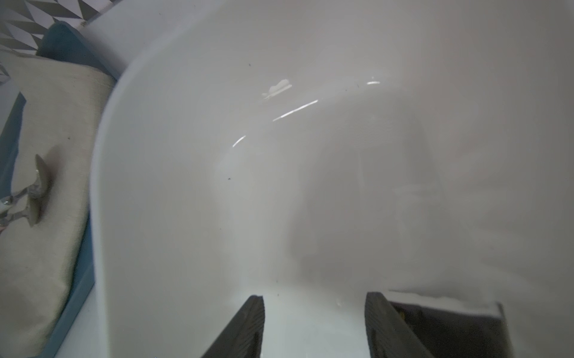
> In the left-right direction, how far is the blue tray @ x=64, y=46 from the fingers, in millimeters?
left 242
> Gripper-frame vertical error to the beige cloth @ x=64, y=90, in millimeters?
up 79
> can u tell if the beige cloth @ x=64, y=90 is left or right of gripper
left
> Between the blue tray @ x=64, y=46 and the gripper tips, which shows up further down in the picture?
the gripper tips
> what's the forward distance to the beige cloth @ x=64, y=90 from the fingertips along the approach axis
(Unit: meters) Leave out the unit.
0.132
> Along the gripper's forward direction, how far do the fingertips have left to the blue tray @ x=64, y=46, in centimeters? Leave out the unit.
18.0
